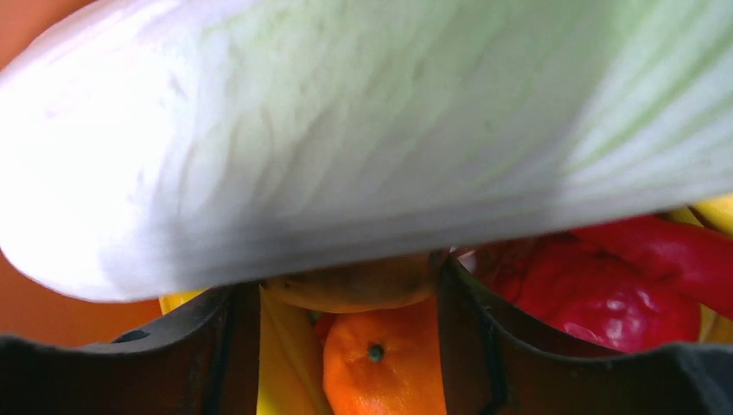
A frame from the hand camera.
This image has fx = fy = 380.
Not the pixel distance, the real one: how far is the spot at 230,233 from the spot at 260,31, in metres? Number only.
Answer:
0.039
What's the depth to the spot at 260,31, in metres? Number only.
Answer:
0.060
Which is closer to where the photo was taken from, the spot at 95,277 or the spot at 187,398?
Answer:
spot at 187,398
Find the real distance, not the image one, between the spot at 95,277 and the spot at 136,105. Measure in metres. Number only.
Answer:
0.046
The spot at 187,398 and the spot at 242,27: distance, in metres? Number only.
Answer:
0.064
